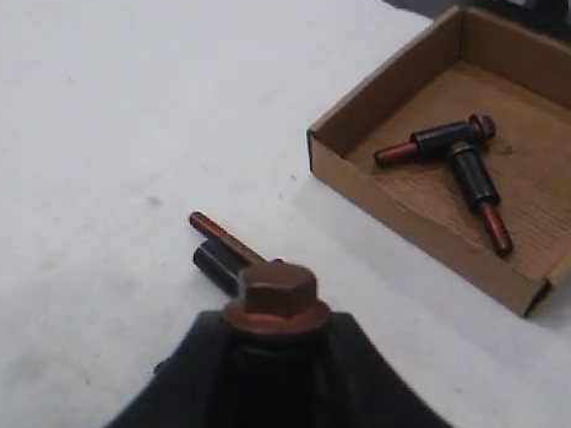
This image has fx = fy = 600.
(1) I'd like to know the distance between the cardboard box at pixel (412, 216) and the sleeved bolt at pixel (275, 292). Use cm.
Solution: Around 22.1 centimeters
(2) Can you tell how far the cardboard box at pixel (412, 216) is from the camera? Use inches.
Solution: Around 12.4 inches
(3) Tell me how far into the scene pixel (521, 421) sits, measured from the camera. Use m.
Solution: Around 0.283 meters
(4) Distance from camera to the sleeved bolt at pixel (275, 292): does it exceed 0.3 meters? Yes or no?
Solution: No
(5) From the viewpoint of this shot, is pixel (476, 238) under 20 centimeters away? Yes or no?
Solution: No
